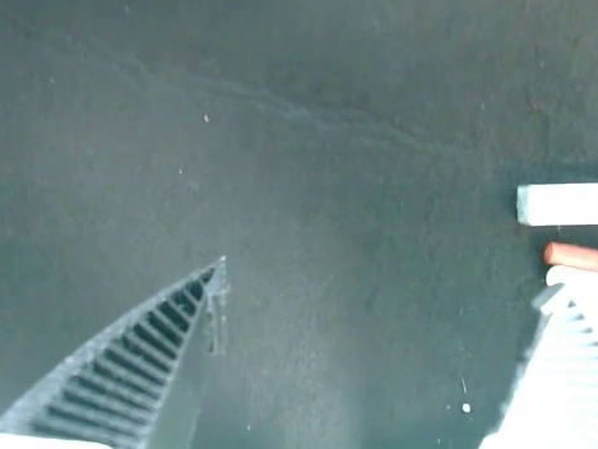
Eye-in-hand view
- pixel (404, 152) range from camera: 26.8cm
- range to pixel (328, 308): 27.1cm
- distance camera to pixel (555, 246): 25.7cm
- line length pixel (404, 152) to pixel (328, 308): 8.1cm
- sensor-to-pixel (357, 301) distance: 27.0cm
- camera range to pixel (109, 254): 27.8cm
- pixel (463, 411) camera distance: 26.9cm
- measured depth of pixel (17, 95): 28.0cm
